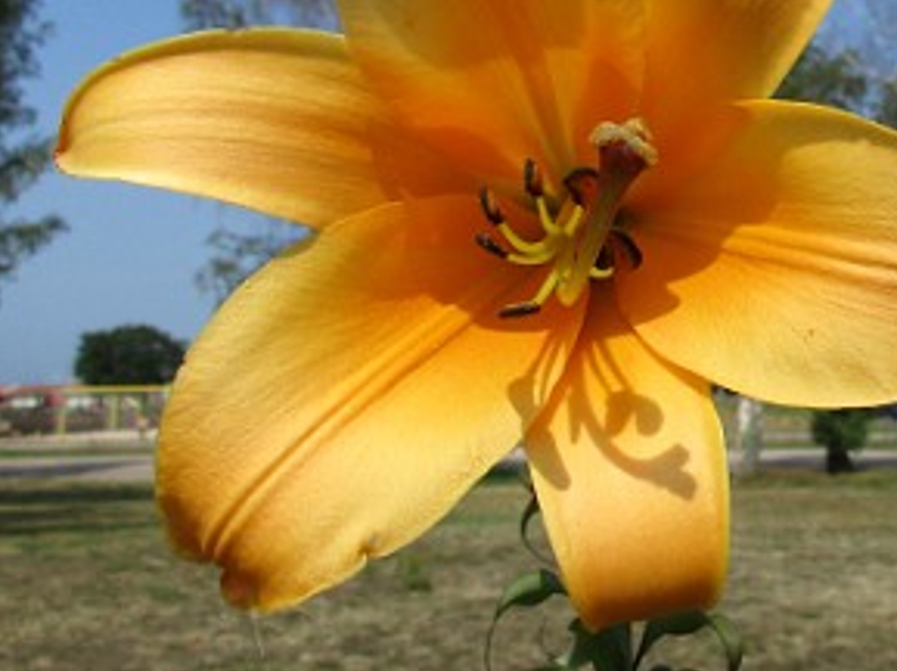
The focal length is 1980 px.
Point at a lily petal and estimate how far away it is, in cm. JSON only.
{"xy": [349, 402], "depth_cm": 36.7}
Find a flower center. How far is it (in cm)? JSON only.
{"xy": [572, 219], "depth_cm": 39.5}
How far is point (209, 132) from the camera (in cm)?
36.8
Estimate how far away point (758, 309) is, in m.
0.381
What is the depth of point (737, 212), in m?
0.399
